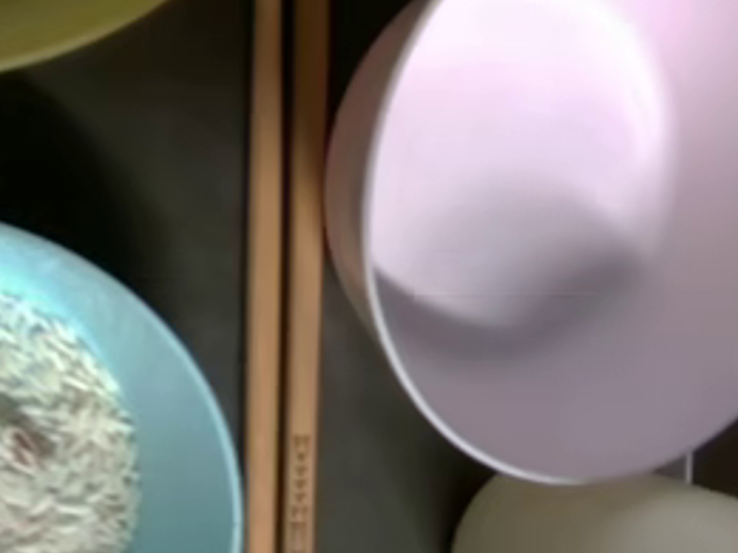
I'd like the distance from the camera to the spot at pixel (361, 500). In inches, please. 9.2 inches
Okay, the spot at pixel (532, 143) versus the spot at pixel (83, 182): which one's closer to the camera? The spot at pixel (83, 182)
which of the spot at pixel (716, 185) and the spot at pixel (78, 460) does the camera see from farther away The spot at pixel (716, 185)
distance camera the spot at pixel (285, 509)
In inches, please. 8.8 inches
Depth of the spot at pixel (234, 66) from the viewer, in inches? 7.8 inches
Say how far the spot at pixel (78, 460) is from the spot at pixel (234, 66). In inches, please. 3.6 inches
